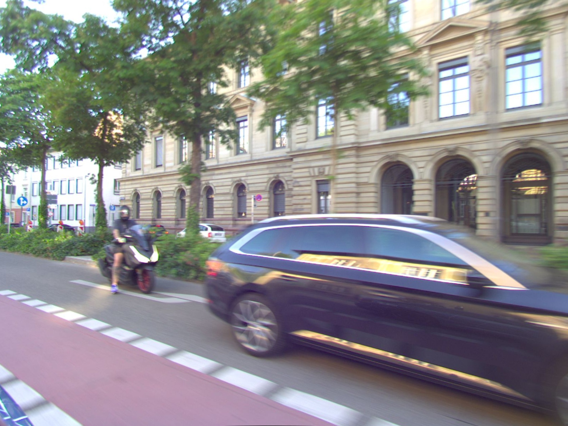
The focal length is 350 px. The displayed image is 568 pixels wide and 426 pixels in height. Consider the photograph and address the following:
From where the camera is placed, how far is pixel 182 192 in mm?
30433

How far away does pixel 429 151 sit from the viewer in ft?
57.7

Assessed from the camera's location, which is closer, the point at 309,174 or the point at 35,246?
the point at 35,246

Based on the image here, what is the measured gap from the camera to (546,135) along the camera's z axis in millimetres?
14964

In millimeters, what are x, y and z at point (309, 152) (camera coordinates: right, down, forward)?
(1508, -3510, 21126)

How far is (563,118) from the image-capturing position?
14.4 metres

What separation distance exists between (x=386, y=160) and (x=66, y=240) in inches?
598

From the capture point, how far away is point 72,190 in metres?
46.4

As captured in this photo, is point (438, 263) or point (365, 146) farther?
point (365, 146)

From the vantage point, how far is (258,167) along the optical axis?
982 inches

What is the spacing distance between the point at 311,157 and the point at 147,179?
61.0 feet

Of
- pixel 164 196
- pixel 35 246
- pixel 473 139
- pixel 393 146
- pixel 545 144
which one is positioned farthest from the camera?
pixel 164 196

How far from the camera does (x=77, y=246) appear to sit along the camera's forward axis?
1257cm

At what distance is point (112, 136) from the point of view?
1449 cm

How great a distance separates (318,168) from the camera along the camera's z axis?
20.9m

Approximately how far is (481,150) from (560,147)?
2.79m

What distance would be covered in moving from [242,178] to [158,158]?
441 inches

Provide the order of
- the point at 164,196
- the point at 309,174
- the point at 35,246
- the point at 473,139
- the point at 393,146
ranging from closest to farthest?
the point at 35,246 < the point at 473,139 < the point at 393,146 < the point at 309,174 < the point at 164,196

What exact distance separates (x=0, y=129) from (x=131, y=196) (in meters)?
17.8

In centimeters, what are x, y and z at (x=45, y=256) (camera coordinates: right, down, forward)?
(-896, 158, 1301)

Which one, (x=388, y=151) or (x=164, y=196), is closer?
(x=388, y=151)

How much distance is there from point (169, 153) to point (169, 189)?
3.14m

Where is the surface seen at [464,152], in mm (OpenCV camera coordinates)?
(8364, -2764, 16754)
